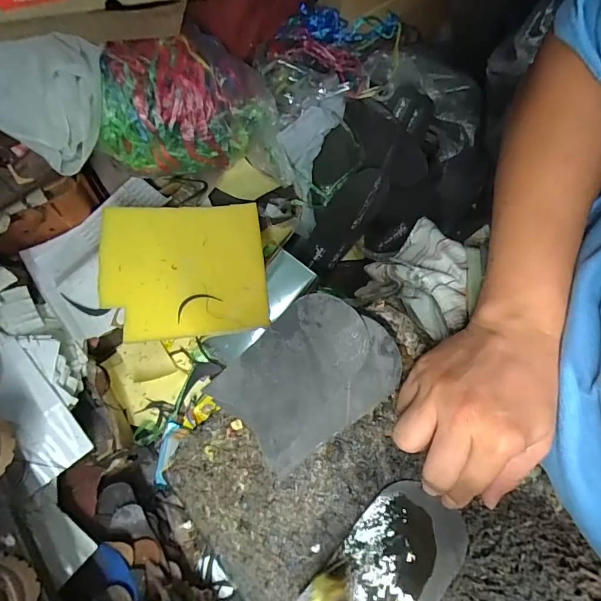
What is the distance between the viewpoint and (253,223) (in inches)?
28.39

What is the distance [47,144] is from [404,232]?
0.66m

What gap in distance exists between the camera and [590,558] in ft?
0.94

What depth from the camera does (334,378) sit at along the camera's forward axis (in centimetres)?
31.3

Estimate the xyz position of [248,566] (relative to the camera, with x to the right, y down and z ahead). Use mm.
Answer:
(-42, 214, 324)

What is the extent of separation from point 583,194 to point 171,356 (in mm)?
739

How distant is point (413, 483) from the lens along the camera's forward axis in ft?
1.01

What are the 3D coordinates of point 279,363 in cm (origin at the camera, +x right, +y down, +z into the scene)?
(-1.7, 5.0, 31.9)

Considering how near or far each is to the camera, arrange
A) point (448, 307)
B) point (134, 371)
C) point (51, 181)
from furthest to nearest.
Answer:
point (134, 371), point (51, 181), point (448, 307)

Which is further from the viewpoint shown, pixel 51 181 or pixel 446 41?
pixel 446 41

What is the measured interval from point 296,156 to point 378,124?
175 mm

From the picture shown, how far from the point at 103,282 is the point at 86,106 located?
0.868 feet

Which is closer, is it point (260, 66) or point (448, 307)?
point (448, 307)

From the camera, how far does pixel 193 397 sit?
31.47 inches

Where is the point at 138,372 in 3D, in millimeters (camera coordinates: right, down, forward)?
(-324, 144, 807)

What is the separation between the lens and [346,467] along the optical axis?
323mm

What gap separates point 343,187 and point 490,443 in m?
0.64

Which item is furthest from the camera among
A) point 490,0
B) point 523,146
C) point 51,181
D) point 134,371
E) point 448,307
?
point 490,0

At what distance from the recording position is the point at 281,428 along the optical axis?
313 mm

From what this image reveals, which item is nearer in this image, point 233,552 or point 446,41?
point 233,552

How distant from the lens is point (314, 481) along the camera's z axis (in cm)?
32.6

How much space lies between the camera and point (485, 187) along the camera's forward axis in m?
0.89

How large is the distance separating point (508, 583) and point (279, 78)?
29.48 inches
